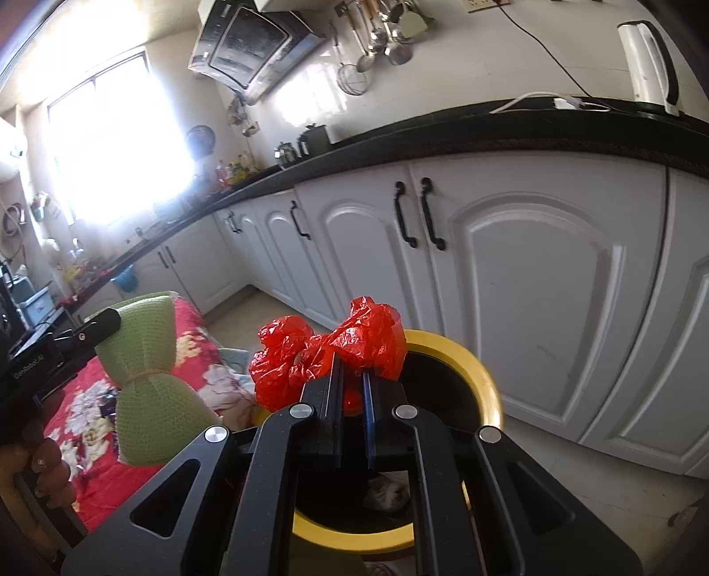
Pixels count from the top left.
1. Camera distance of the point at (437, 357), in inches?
It's roughly 12.2 inches from the lens.
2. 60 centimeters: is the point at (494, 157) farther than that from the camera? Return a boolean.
False
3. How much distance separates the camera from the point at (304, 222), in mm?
I'd estimate 768 millimeters.
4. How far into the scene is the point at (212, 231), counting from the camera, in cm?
Roughly 164.2 centimeters from the viewpoint.
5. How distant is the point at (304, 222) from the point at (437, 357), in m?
Straight line: 0.588 meters.
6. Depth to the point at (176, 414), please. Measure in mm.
I'd say 137 millimeters.
